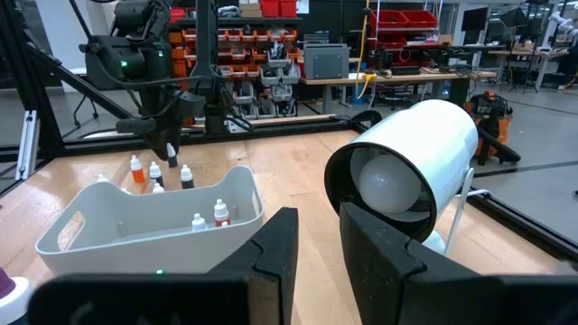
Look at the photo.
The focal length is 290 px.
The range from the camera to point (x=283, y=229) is 7.9 centimetres.
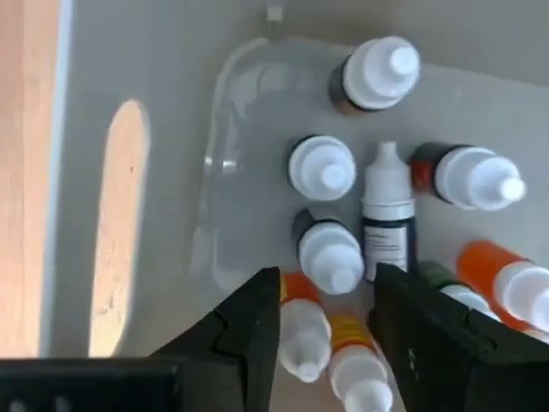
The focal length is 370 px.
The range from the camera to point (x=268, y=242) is 13.7 centimetres.
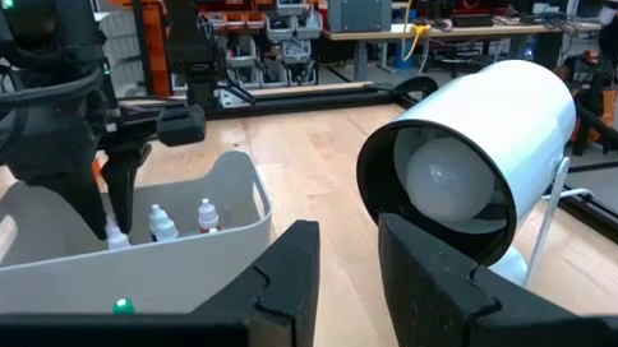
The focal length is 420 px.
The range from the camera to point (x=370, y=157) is 27.6 centimetres.
